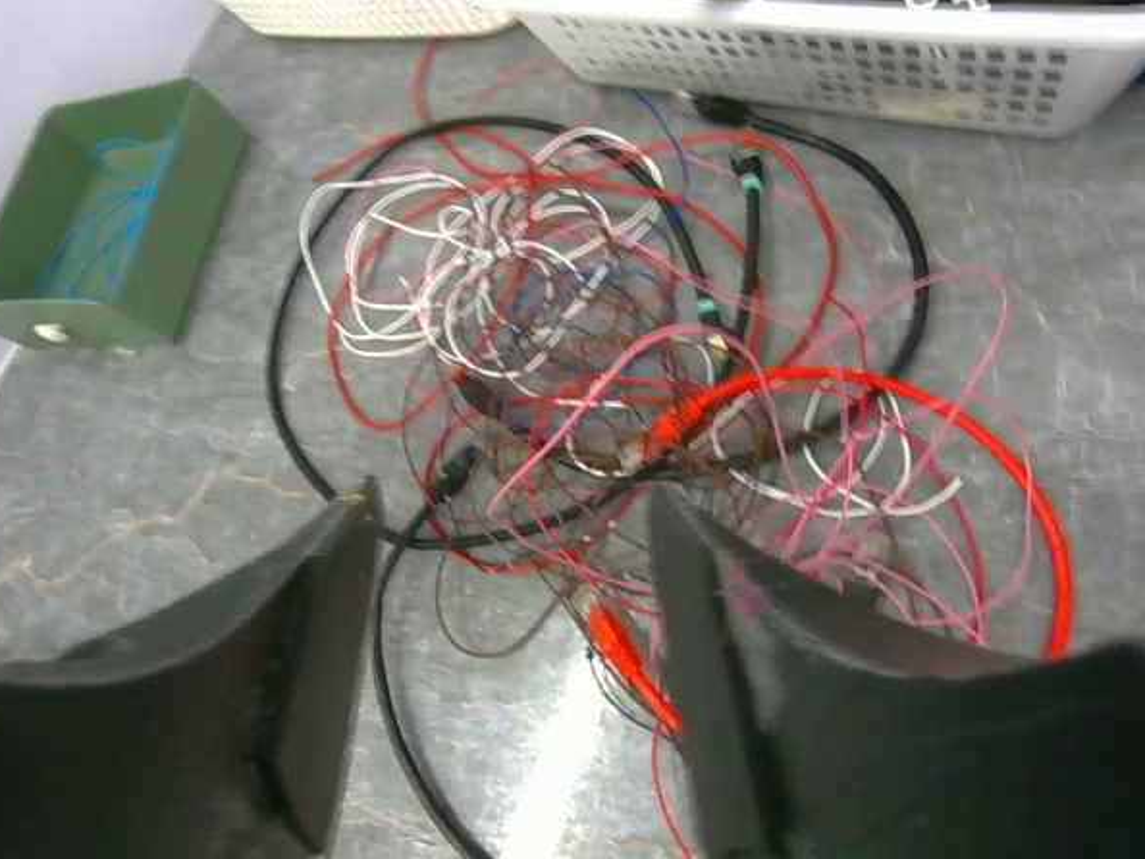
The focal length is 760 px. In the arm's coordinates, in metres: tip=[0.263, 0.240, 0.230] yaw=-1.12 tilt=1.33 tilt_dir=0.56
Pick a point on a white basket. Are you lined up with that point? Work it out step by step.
White basket: pixel (1022, 70)
Going straight down, the gripper lands at: (712, 639)
Error right in the image: about 0.160 m
Error up in the image: about 0.202 m
Image right, in the arm's axes = (cos(yaw), sin(yaw)) = (cos(-1.12), sin(-1.12)) = (0.436, -0.900)
Image up, in the arm's axes = (-sin(yaw), cos(yaw)) = (0.900, 0.436)
Move = error right * image right + error up * image up = 0.160 * (0.436, -0.900) + 0.202 * (0.900, 0.436) = (0.252, -0.056) m
New position = tip + move = (0.263, 0.240) + (0.252, -0.056) = (0.515, 0.184) m
Distance to move = sqrt(0.252^2 + (-0.056)^2) = 0.258 m
Lined up (within 0.02 m)? 0.258 >= 0.02, so no
